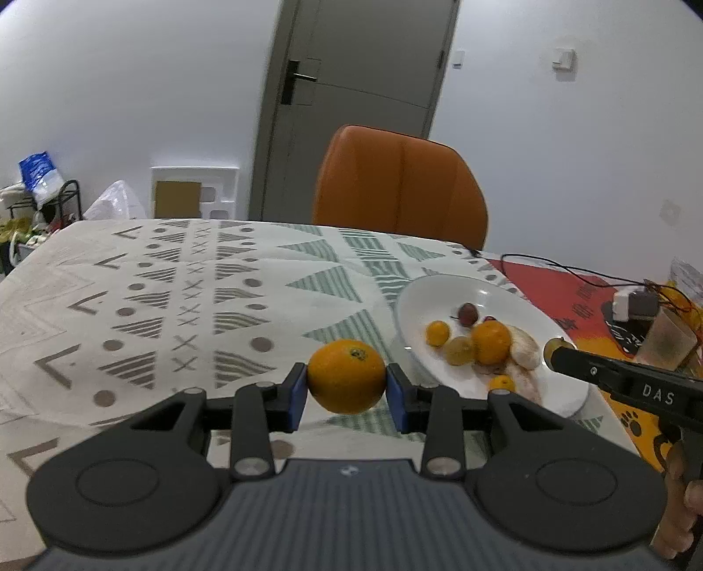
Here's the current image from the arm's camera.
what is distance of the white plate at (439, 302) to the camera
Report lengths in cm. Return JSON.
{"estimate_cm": 32.7}
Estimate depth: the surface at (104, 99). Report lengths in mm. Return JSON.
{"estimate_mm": 1019}
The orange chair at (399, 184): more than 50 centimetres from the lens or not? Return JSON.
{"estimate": true}
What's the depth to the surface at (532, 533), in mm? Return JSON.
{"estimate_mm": 37}
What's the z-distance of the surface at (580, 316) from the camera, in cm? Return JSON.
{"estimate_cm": 43.5}
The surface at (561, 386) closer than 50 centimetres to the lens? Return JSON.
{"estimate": true}
